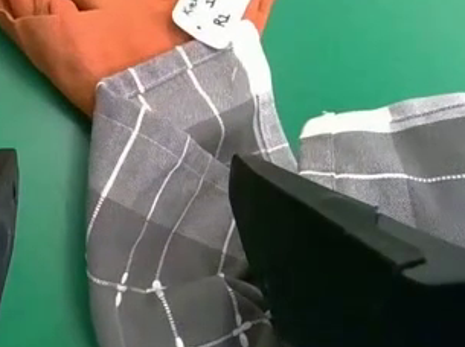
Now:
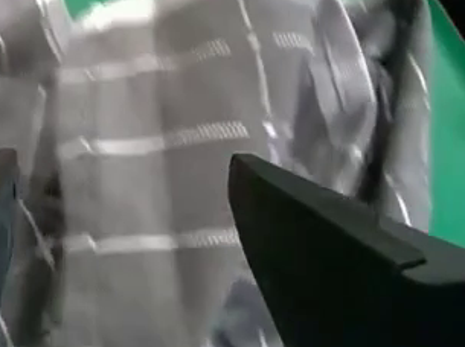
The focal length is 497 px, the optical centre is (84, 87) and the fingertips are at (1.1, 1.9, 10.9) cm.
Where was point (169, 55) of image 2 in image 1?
[415, 167]
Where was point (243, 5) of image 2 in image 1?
out of view
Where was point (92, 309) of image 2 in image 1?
out of view
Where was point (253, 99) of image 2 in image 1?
out of view
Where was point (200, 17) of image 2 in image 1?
[449, 138]
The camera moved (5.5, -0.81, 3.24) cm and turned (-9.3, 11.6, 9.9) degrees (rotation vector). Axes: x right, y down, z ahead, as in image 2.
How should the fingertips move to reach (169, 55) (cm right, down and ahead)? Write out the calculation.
In image 1: (415, 167)
Lens distortion: small
Corrected for the turn = (415, 167) rotated by (9.3, -11.6, -9.9) degrees = (286, 38)
Disparity in x = 286 − 169 = 117 px
Pixels from centre = 286 − 84 = 202 px
Depth = (focal length × move right − pixels from centre × move ahead) / disparity = (497 × 5.5 − 202 × 3.24) / 117 = (2733.5 − 654.48) / 117 = 2079.02 / 117 = 17.8 cm
Right of the camera = (x − centre x) × depth / focal length = (169 − 84) × 17.8 / 497 = 3.0 cm
Down from the camera = (y − centre y) × depth / focal length = (55 − 87) × 17.8 / 497 = -1.1 cm
From the fingertips = (right, down, depth) − fingertips = (3.0, -1.1, 17.8) − (1.1, 1.9, 10.9) = (1.9, -3.0, 6.9) cm
If I closed now, would that point be between the fingertips? no
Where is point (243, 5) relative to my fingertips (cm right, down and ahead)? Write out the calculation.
In image 1: out of view, so can't triangulate
Depth by eye ≈ 16.9 cm
Right of the camera = (x − centre x) × depth / focal length = (243 − 84) × 16.9 / 497 = 5.4 cm
Down from the camera = (y − centre y) × depth / focal length = (5 − 87) × 16.9 / 497 = -2.8 cm
From the fingertips = (right, down, depth) − fingertips = (5.4, -2.8, 16.9) − (1.1, 1.9, 10.9) = (4.3, -4.7, 6.0) cm
If I closed now, would that point be between the fingertips? no
